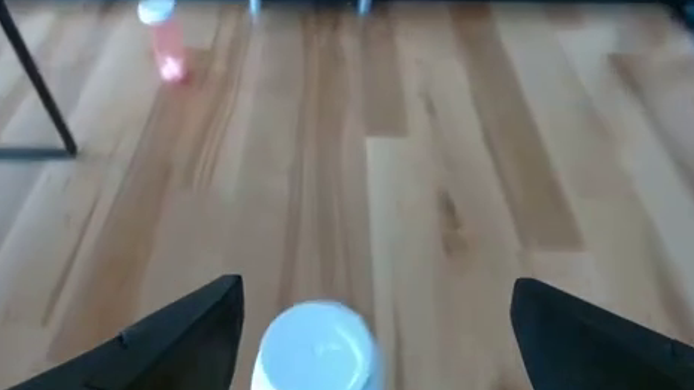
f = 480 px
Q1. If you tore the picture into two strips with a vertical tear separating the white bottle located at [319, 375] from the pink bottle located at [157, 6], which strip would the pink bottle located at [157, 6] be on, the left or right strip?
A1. left

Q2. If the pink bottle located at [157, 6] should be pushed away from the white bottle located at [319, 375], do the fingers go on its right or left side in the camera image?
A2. right

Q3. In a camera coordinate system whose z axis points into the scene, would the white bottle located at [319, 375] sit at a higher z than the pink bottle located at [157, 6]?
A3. no

